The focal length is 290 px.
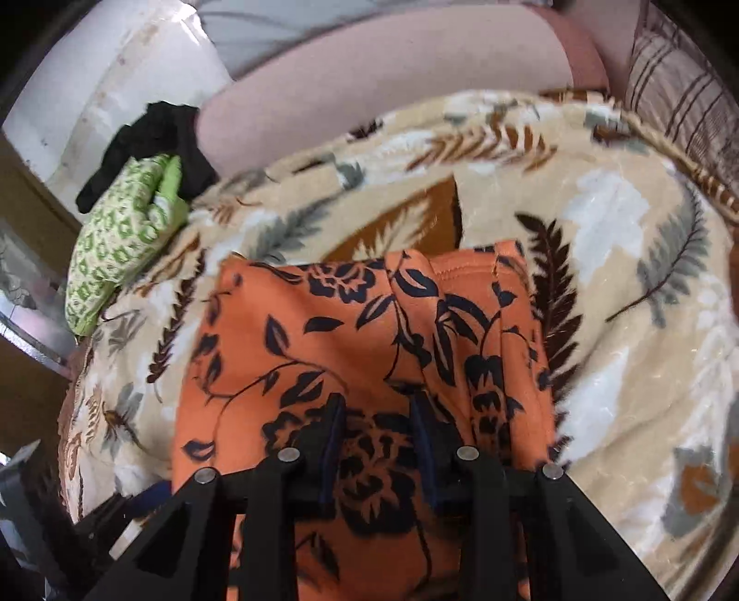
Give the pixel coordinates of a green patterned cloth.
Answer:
(124, 241)

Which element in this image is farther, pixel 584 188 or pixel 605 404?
pixel 584 188

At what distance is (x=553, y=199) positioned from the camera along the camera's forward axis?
0.182 m

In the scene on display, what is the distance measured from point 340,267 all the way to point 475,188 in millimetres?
146

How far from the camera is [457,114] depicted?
283 mm

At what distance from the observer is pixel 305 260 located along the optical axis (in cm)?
25.6

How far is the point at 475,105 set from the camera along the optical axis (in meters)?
0.274

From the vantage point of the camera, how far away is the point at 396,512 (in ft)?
0.292

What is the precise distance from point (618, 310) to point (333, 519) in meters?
0.197

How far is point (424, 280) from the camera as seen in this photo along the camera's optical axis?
0.145m

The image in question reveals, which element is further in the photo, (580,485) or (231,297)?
(231,297)

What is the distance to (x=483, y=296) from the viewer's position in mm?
134

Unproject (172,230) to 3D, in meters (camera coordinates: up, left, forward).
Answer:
(0.172, 0.368, 0.397)

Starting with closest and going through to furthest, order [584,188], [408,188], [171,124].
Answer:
[584,188] < [408,188] < [171,124]

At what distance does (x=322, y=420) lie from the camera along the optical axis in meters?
0.098

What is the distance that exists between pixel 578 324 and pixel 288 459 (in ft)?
0.552

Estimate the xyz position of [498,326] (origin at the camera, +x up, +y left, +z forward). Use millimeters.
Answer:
(-1, -57, 122)

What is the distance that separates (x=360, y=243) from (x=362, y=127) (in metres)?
0.230
